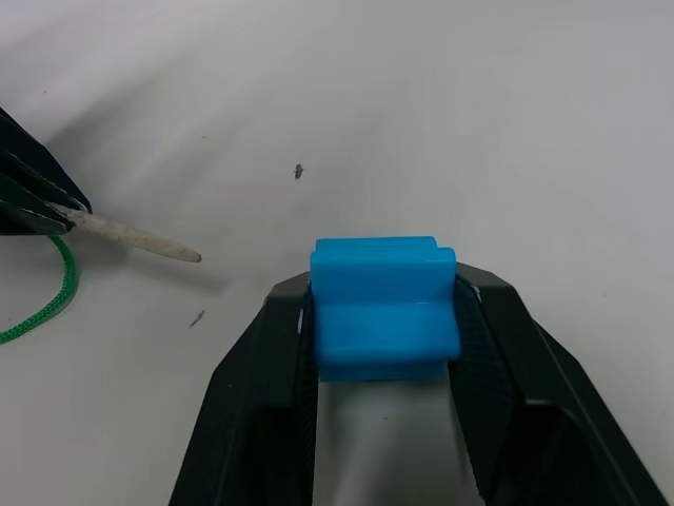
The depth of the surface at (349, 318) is 8.1 centimeters.
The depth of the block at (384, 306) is 8.4 centimeters.
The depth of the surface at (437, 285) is 8.3 centimeters.
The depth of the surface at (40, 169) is 10.0 centimeters.
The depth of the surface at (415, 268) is 8.1 centimeters.
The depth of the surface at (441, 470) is 7.8 centimeters.
